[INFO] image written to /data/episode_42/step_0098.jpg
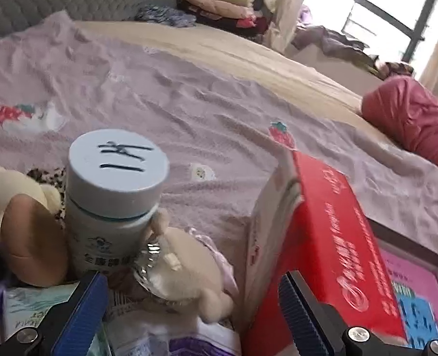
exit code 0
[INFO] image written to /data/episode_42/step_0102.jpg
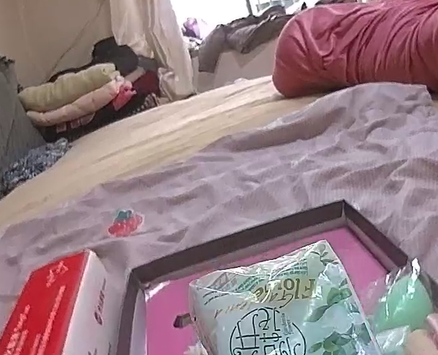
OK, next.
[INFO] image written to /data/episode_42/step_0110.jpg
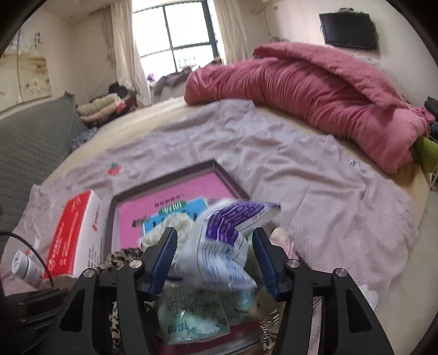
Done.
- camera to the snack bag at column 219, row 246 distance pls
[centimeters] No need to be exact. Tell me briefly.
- Approximately 11 centimeters.
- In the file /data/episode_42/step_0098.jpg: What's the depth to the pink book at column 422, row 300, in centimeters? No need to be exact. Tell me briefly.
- Looks like 28 centimeters.
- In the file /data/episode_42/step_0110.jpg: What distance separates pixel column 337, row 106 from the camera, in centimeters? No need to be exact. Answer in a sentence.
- I'd say 34 centimeters.
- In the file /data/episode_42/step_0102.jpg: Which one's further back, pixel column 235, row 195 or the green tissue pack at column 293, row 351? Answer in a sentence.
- I think pixel column 235, row 195.
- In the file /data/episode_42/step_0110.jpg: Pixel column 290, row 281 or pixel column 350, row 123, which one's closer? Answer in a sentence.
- Pixel column 290, row 281 is nearer the lens.
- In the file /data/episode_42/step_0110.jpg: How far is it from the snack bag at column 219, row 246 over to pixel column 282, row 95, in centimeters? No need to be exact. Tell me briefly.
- Around 65 centimeters.
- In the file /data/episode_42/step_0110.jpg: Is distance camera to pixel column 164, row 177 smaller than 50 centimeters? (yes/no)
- yes
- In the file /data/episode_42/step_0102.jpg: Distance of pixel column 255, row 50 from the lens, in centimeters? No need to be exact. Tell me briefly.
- Around 297 centimeters.
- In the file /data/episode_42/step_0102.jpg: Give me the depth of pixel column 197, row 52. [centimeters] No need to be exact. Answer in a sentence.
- Pixel column 197, row 52 sits about 293 centimeters away.
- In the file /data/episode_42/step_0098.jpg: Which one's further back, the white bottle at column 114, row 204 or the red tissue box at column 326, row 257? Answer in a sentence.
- It would be the red tissue box.
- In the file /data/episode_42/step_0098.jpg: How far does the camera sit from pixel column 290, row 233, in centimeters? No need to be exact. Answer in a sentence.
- It's about 18 centimeters away.
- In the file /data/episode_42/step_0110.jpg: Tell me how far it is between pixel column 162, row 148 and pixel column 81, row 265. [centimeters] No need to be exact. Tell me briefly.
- Roughly 41 centimeters in a straight line.
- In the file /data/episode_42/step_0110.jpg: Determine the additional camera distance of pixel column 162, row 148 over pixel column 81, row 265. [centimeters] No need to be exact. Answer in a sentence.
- The gap is 36 centimeters.
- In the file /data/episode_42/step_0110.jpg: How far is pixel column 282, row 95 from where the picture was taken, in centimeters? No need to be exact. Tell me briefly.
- Depth: 55 centimeters.
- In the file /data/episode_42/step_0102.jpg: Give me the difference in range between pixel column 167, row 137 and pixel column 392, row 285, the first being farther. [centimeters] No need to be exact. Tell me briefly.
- By about 92 centimeters.
